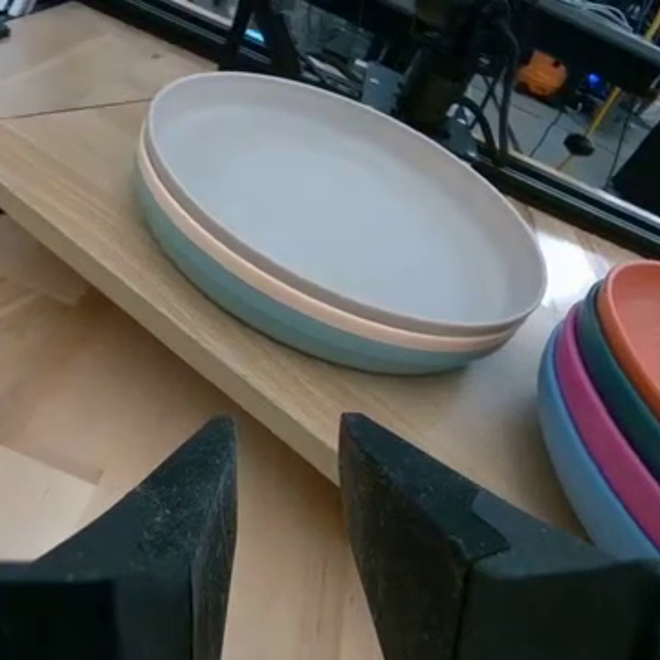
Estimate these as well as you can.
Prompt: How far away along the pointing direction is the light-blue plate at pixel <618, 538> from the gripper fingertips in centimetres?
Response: 3.4

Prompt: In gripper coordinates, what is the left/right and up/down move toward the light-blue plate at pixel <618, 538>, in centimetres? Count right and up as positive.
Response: (+9.1, -5.3)

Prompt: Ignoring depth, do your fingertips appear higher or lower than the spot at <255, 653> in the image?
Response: higher

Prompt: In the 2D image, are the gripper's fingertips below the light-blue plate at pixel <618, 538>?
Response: no

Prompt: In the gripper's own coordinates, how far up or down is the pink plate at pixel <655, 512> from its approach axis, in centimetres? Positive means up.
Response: -4.0

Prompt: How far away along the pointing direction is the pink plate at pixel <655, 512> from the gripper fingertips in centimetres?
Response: 2.9

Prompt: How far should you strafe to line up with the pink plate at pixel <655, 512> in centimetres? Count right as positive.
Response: +9.4

